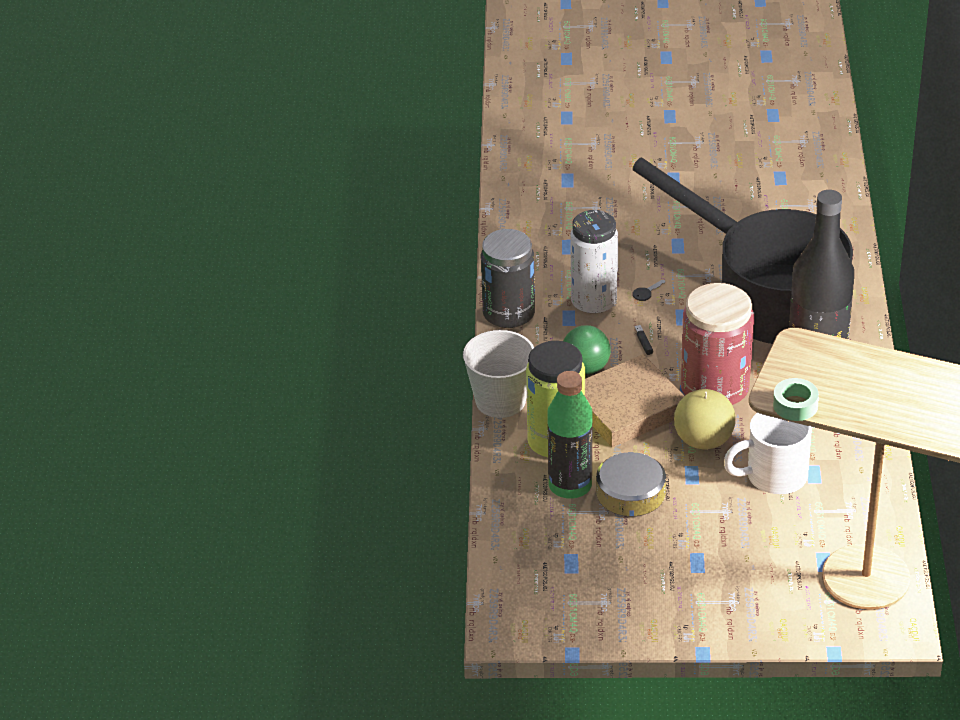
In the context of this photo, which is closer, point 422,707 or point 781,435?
point 781,435

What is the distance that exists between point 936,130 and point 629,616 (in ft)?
5.06

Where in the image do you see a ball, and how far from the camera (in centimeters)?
(590, 347), 322.2 centimeters

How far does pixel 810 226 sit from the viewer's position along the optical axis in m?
3.36

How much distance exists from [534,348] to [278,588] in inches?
47.10

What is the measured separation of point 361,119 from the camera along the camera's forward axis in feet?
16.81

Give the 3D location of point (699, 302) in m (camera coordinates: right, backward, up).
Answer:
(0.274, -3.146, 0.072)

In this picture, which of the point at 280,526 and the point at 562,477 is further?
the point at 280,526

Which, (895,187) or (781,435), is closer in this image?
(781,435)

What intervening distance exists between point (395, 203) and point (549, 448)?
6.270 ft

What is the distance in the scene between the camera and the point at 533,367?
3.07 metres

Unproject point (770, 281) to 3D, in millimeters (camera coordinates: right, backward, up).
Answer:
(390, -3389, 106)

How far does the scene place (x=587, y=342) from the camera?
10.575ft

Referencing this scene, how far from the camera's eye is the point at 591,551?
3.03 metres

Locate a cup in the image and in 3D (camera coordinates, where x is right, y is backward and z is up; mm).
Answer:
(498, 371), at (24, -3241, -15)

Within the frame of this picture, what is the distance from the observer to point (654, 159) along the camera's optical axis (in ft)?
11.83

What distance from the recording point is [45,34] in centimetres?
538.7

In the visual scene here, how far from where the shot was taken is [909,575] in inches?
117.06

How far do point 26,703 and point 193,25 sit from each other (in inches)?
74.74
